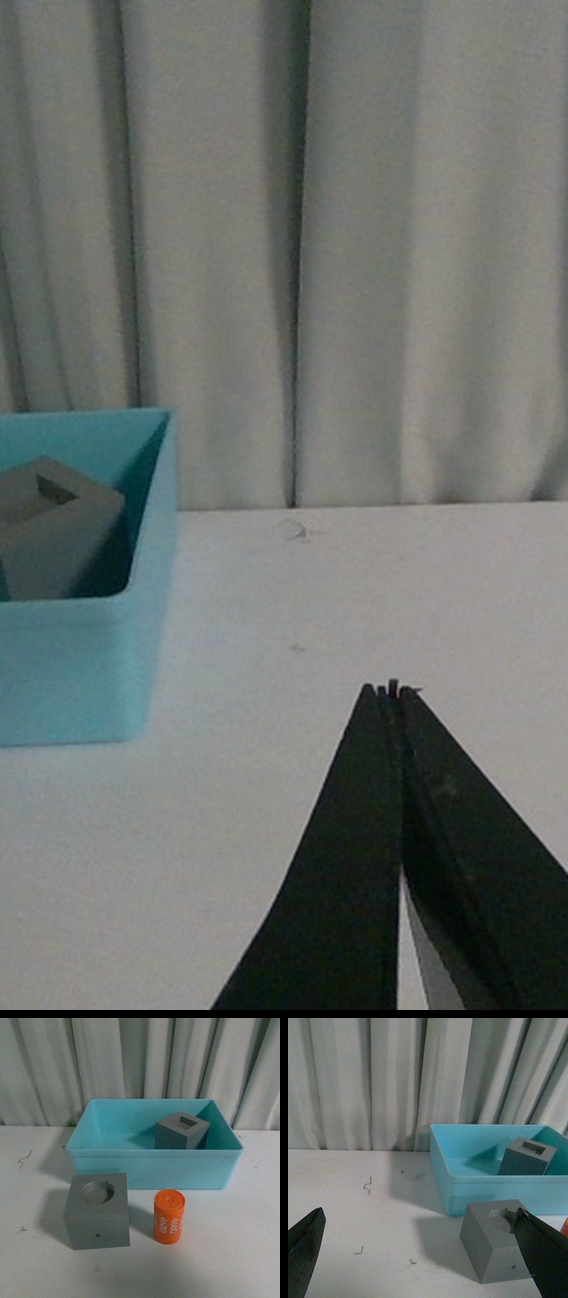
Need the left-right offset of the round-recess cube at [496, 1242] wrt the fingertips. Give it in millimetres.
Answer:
right: 127
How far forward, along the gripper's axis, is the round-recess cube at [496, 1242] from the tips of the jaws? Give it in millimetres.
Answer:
134
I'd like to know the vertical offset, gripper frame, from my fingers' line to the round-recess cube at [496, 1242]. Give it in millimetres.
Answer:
down: 176
